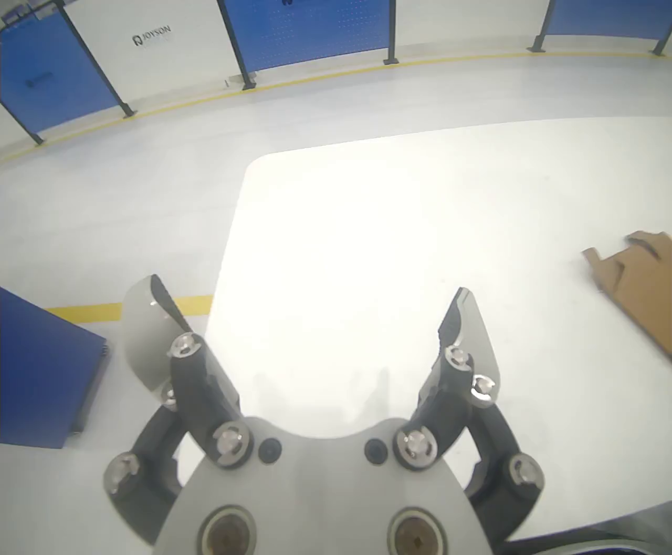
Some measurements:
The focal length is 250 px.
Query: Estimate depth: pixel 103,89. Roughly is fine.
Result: 251 centimetres
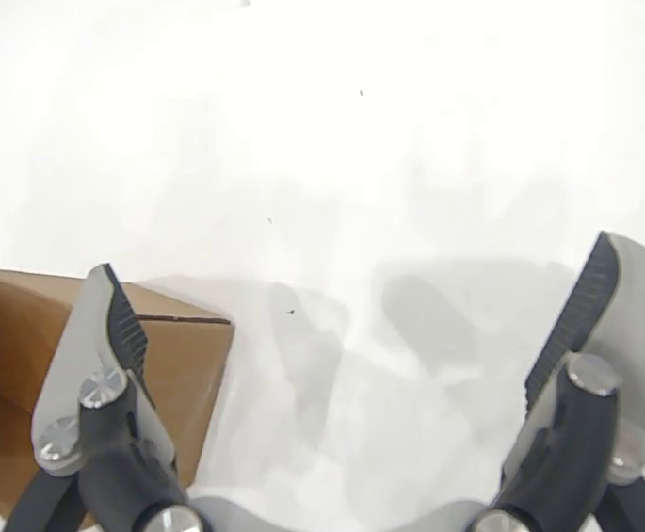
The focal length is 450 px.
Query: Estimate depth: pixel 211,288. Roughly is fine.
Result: 23 centimetres
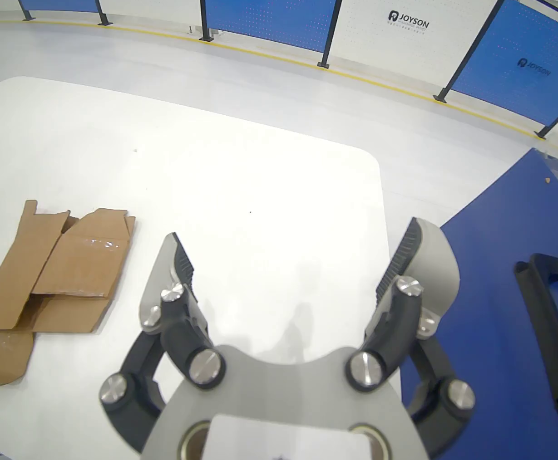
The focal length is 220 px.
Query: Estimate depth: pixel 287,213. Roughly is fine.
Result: 37 centimetres
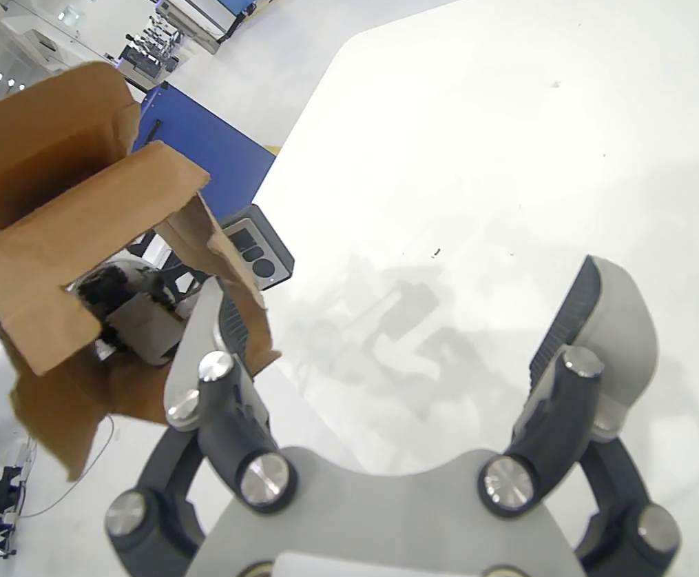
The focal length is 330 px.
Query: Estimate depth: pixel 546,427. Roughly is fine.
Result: 6 centimetres
